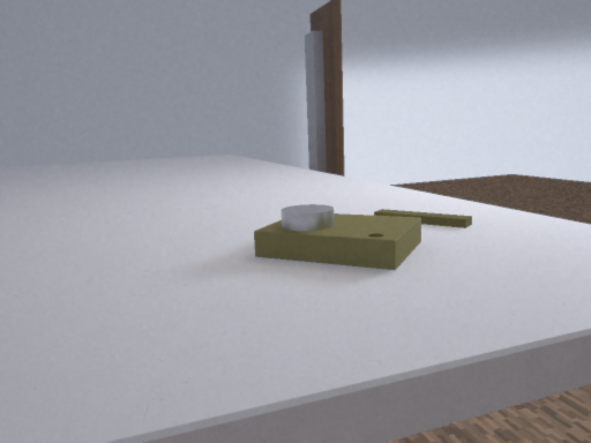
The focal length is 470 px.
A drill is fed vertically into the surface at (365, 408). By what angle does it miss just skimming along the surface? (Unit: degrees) 0
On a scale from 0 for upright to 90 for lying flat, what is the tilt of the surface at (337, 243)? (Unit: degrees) 0
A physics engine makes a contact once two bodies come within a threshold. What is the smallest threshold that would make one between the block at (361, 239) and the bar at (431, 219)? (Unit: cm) 6.7
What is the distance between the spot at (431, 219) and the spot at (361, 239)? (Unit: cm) 15.6
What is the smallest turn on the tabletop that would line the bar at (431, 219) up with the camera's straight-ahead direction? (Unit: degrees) 52
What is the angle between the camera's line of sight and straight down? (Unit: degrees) 79
